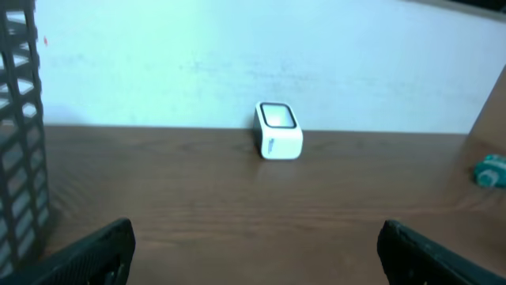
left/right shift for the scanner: Right by 47mm
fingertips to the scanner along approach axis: 401mm
